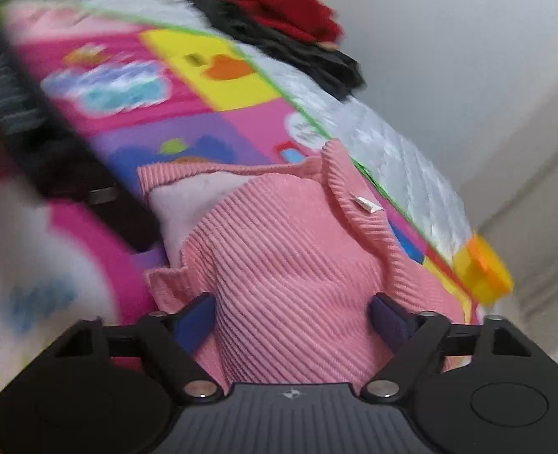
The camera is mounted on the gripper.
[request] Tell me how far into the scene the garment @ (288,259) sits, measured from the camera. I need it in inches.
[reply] approx. 5.0 in
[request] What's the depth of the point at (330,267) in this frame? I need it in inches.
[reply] approx. 5.0 in
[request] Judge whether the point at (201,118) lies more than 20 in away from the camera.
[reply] no
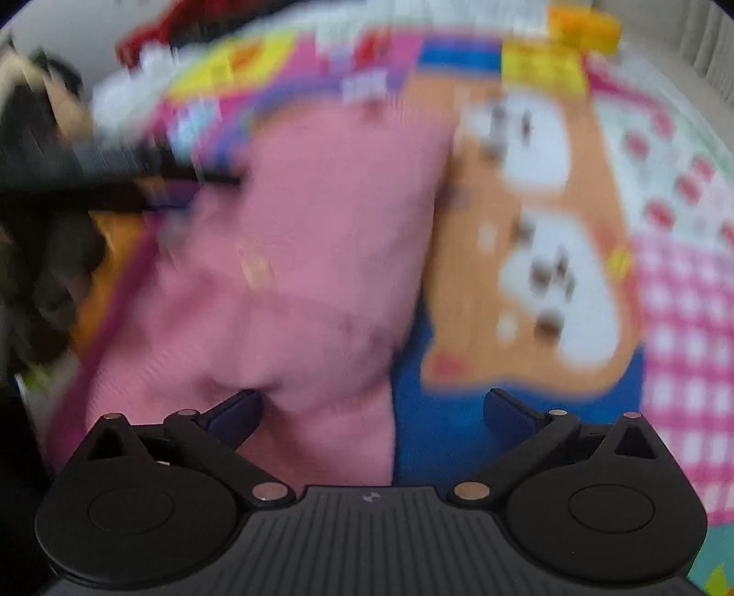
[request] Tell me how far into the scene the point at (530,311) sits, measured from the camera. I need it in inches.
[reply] approx. 7.0 in
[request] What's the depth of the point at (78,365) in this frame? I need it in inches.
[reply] approx. 8.2 in
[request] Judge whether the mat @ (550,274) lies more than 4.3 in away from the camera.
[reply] yes
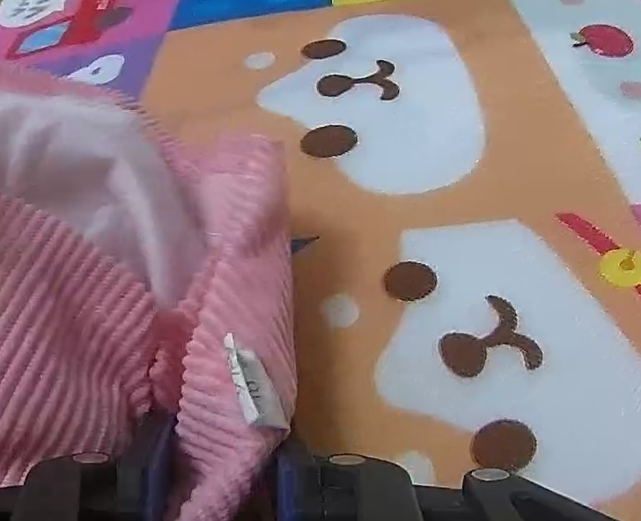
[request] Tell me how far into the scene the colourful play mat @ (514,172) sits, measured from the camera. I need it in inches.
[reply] approx. 9.2 in
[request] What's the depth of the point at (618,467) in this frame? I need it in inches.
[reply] approx. 6.0 in
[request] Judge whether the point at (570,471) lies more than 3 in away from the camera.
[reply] yes
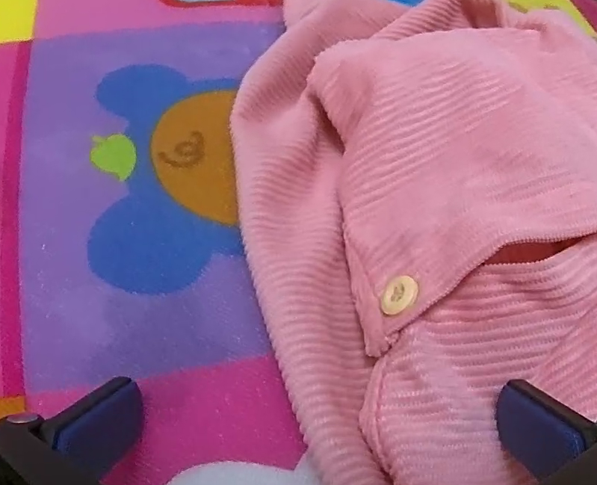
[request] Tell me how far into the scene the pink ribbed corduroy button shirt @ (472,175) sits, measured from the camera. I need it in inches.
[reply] approx. 6.5 in
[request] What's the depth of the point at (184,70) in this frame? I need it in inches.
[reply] approx. 9.8 in
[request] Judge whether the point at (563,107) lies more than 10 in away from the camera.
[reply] no
